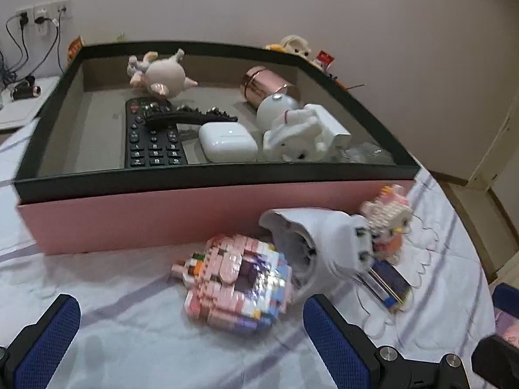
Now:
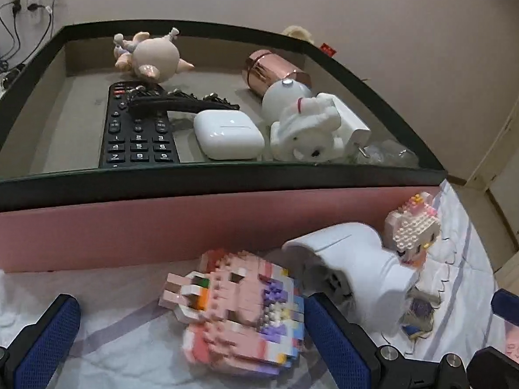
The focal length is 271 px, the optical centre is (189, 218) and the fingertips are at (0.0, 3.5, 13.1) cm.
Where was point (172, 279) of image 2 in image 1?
[180, 256]
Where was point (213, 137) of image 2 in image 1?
[215, 145]
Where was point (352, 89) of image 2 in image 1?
[338, 98]
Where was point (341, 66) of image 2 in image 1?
[328, 78]
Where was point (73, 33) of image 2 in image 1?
[89, 53]
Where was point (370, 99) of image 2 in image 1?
[353, 107]
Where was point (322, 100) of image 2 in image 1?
[305, 112]
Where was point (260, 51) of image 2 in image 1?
[256, 68]
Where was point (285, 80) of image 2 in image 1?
[275, 95]
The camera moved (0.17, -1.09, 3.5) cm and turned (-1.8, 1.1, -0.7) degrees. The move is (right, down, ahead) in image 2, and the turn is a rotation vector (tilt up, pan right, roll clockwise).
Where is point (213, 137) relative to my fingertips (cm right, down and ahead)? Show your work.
Same point in image 1: (215, 145)
Lens distortion: small
Corrected for the turn = (215, 145) rotated by (1.8, -1.1, 0.7) degrees = (211, 136)
Parallax in x = 211 - 213 = -2 px, too small to triangulate
Depth by eye ≈ 15.8 cm
Right of the camera ≈ 1.5 cm
Down from the camera ≈ -4.9 cm
From the fingertips = (right, down, depth) - fingertips = (1.5, -4.9, 15.8) - (0.0, 3.5, 13.1) = (1.5, -8.4, 2.7) cm
Would closing now pinch that exact spot? no
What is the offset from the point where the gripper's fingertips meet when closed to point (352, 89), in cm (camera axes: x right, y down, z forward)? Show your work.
Same point in image 1: (338, 98)
Lens distortion: too large to triangulate
Depth by eye ≈ 20.5 cm
Right of the camera ≈ 15.8 cm
Down from the camera ≈ -12.5 cm
From the fingertips = (right, down, depth) - fingertips = (15.8, -12.5, 20.5) - (0.0, 3.5, 13.1) = (15.8, -16.0, 7.4) cm
Would closing now pinch that exact spot? no
